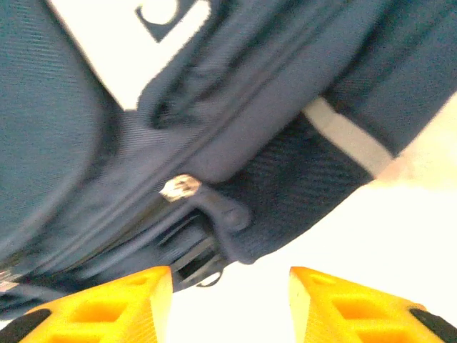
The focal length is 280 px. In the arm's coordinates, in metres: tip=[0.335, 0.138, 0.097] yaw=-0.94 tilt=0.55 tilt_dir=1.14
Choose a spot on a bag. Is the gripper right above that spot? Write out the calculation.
Bag: at (288, 101)
Going straight down, the gripper lands at: (251, 255)
Error right in the image ≈ 0.017 m
Error up in the image ≈ 0.064 m
Image right, in the arm's axes = (cos(yaw), sin(yaw)) = (cos(-0.94), sin(-0.94)) = (0.590, -0.808)
Image up, in the arm's axes = (-sin(yaw), cos(yaw)) = (0.808, 0.590)
Move = error right × image right + error up × image up = 0.017 × (0.590, -0.808) + 0.064 × (0.808, 0.590) = (0.062, 0.024) m
Target = tip + move = (0.335, 0.138) + (0.062, 0.024) = (0.397, 0.162) m
Length of the move = √(0.062² + 0.024²) = 0.066 m
Lined up (within 0.02 m)? 0.066 ≥ 0.02, so no
